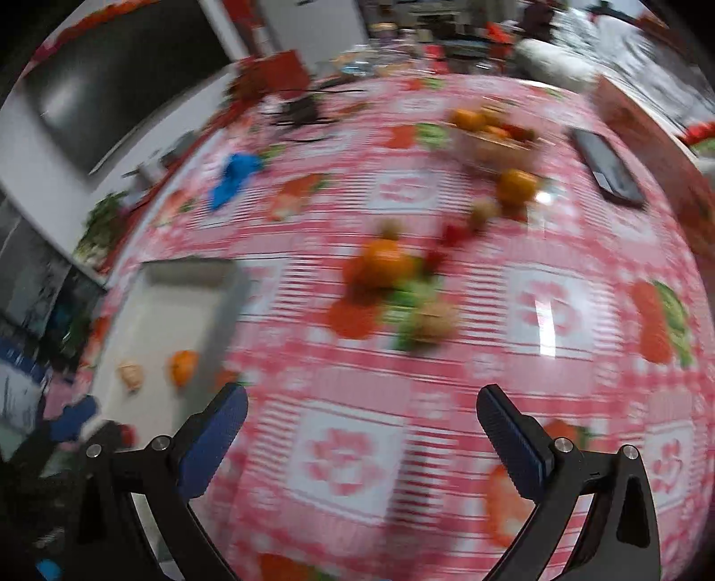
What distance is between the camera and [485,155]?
0.218 meters

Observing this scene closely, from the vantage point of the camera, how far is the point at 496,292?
0.591 ft

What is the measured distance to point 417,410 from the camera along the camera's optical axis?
158 mm

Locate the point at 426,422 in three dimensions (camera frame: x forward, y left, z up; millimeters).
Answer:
(153, -40, -71)

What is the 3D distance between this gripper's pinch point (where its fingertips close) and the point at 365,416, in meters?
0.048

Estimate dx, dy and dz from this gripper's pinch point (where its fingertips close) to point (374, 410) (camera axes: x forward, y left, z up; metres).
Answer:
(0.036, -0.008, -0.030)

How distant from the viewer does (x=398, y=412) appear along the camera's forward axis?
0.160 m

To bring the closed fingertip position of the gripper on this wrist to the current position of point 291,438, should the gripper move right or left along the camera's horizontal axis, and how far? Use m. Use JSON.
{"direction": "left", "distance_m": 0.048}

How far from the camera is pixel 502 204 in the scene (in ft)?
0.713

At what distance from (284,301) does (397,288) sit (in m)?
0.094

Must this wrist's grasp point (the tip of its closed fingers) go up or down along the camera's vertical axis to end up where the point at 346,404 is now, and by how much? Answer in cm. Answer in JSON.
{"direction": "down", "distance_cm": 2.8}

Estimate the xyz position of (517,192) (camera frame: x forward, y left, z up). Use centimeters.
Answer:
(19.3, -13.3, 9.6)

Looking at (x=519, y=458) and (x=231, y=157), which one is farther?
(x=231, y=157)

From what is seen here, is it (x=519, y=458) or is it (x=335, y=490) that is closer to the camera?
(x=519, y=458)

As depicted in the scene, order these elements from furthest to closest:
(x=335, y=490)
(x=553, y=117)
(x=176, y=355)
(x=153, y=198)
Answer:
(x=153, y=198)
(x=553, y=117)
(x=176, y=355)
(x=335, y=490)

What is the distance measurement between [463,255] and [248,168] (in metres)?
0.333

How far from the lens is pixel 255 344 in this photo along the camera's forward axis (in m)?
0.211

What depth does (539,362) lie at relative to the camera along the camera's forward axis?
0.487 ft

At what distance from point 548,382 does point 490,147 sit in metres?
0.208

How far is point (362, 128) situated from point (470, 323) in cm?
33.4

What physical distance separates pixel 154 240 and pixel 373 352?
1.274ft

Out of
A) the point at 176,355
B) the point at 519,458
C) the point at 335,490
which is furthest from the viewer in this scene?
the point at 176,355

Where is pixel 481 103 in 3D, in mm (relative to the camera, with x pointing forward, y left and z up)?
(235, -141, 235)

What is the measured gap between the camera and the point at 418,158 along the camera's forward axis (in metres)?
0.278

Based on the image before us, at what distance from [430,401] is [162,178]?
6.606ft

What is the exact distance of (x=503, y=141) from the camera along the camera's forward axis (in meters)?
0.201

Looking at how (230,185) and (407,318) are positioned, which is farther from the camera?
(230,185)
